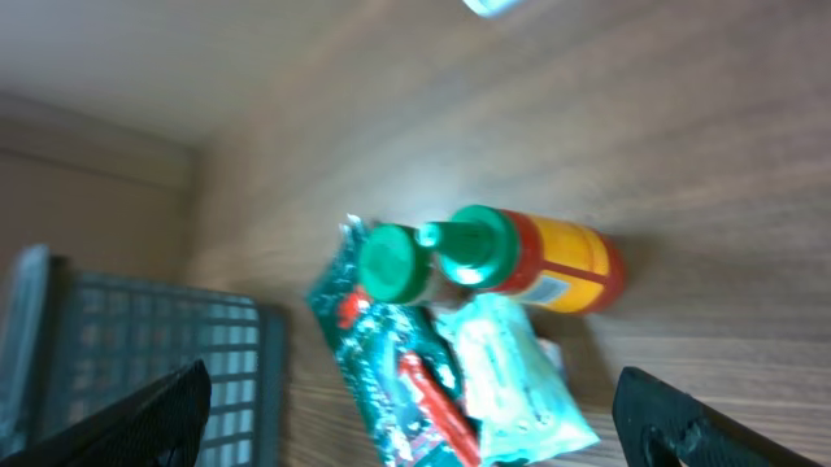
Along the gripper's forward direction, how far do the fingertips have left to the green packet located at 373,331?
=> 28.4 cm
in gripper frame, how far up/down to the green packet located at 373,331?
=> down: 20.5 cm
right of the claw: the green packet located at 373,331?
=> no
